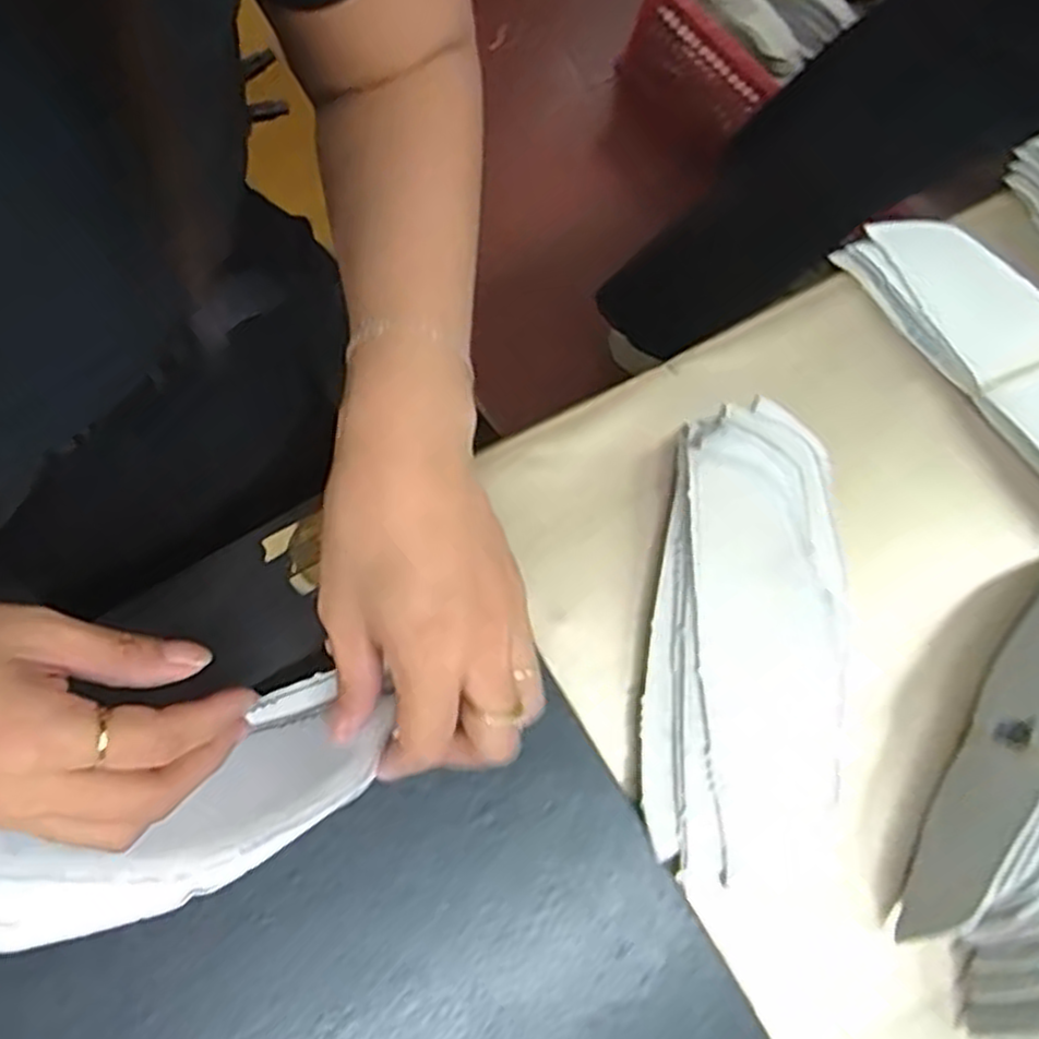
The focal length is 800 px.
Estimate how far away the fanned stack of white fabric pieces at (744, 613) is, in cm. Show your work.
Opposite edges: (762, 399), (731, 886)
Physical size ≈ 22.9 cm
Size in pixels = √((762 - 731)² + (886 - 399)²) = 488 px
Distance = focal length · physical size / size in pixels = 800 · 22.9 / 488 = 37.5 cm
